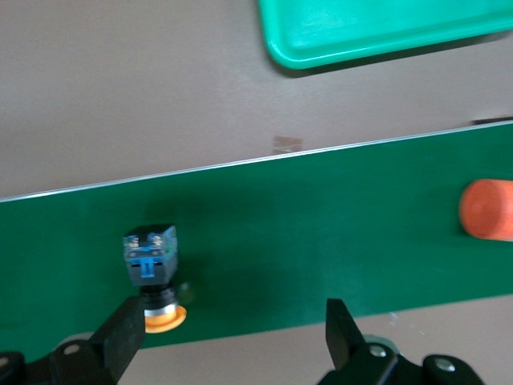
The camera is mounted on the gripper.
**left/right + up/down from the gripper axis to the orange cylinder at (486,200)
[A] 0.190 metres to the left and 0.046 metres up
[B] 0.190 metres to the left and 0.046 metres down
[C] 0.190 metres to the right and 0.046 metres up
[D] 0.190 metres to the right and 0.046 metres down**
C

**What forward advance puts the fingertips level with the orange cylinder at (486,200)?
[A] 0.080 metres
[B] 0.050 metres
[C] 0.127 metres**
A

